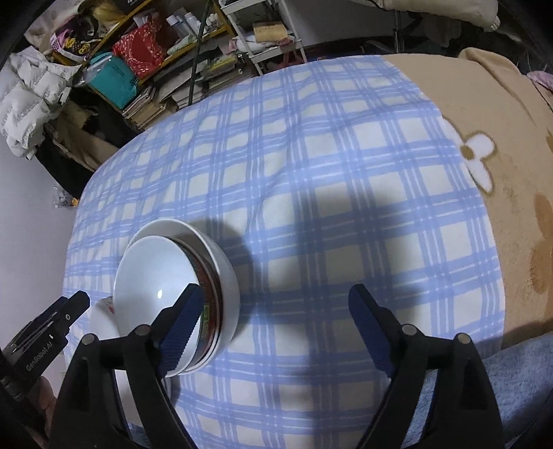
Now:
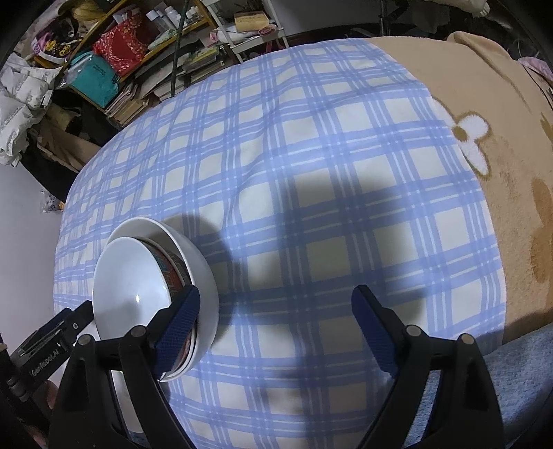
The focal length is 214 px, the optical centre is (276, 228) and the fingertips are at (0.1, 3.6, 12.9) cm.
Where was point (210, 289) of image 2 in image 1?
[233, 289]
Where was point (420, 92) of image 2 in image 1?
[432, 112]
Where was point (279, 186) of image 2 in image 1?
[301, 197]
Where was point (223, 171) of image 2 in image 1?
[247, 179]
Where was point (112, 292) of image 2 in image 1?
[135, 288]
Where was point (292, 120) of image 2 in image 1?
[314, 136]
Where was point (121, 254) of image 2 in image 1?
[148, 252]
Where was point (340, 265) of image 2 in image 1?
[354, 271]
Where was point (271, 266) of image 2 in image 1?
[291, 269]
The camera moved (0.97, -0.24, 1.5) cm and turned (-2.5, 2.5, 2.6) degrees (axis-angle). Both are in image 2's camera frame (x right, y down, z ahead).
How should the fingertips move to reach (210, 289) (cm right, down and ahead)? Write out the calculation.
In image 1: (233, 289)
Lens distortion: too large to triangulate
Depth by eye ≈ 13.9 cm
Right of the camera ≈ -4.5 cm
Down from the camera ≈ 4.2 cm
Offset = (right, down, depth) - fingertips = (-4.5, 4.2, 13.9) - (0.1, 3.6, 12.9) = (-4.6, 0.6, 1.0) cm
Between the fingers? maybe
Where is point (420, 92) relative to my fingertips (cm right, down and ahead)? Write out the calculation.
In image 1: (432, 112)
Lens distortion: too large to triangulate
Depth by eye ≈ 14.2 cm
Right of the camera ≈ 14.3 cm
Down from the camera ≈ -13.6 cm
Offset = (right, down, depth) - fingertips = (14.3, -13.6, 14.2) - (0.1, 3.6, 12.9) = (14.2, -17.2, 1.3) cm
Between the fingers? no
